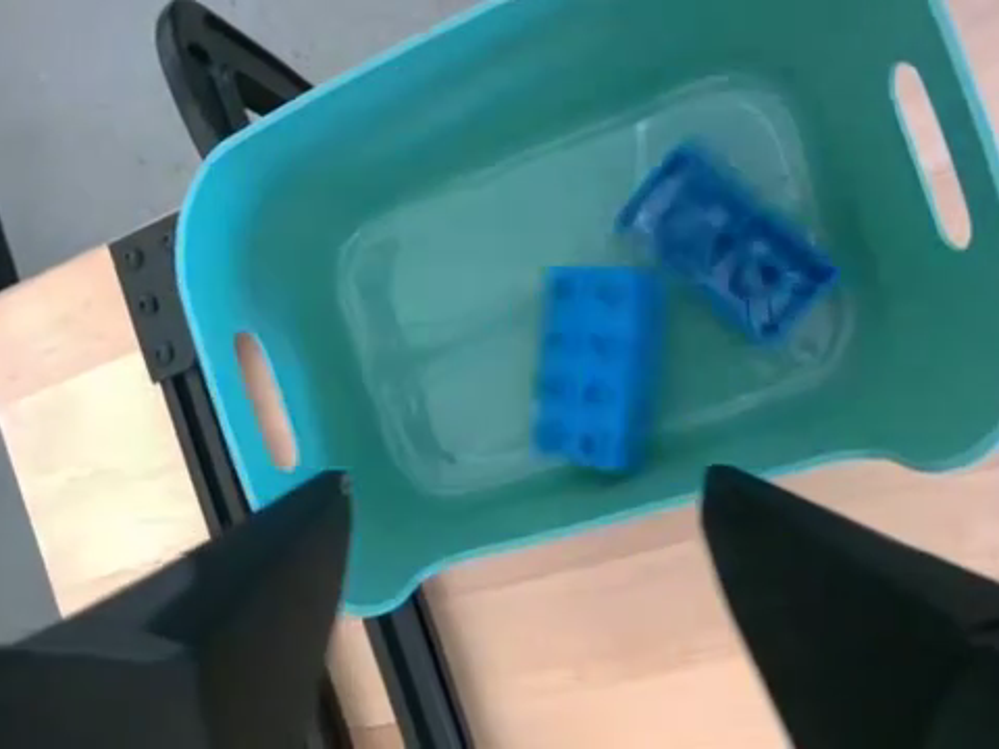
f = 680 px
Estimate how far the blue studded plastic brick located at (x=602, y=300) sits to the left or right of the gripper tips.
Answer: right 3.3cm
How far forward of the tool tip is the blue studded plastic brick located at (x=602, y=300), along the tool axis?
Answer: ~11.8cm
